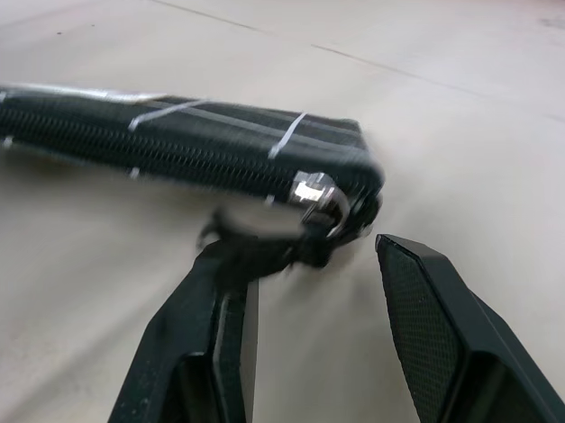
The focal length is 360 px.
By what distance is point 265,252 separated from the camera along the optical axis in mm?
81

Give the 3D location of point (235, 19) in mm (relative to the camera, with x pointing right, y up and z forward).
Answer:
(-41, 167, 305)

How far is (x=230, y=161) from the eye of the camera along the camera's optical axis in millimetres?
106

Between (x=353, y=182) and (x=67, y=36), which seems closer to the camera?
(x=353, y=182)

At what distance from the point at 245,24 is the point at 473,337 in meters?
0.31

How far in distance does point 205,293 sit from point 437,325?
43 millimetres

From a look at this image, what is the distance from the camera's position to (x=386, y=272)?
0.298 ft

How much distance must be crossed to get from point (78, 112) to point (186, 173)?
4.1cm

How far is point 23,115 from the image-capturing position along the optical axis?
0.11 meters

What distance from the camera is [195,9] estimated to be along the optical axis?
31.6cm

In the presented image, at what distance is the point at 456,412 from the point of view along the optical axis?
6.3 centimetres

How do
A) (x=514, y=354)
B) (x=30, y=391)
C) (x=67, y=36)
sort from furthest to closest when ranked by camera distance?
1. (x=67, y=36)
2. (x=30, y=391)
3. (x=514, y=354)

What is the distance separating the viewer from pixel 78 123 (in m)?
0.11

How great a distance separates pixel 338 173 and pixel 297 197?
0.01 metres

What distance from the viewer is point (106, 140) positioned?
0.354 ft

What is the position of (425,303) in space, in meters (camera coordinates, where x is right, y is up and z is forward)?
(0.028, -0.018, 0.069)

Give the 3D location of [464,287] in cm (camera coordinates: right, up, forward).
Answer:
(3.5, -1.5, 6.8)

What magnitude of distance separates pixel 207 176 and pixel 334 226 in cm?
4.1

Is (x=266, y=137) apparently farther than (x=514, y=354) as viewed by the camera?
Yes

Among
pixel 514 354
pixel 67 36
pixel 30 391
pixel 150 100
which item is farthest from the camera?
pixel 67 36

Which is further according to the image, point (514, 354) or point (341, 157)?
point (341, 157)

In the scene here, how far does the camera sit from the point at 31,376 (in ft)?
0.30

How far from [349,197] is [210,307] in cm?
5.2
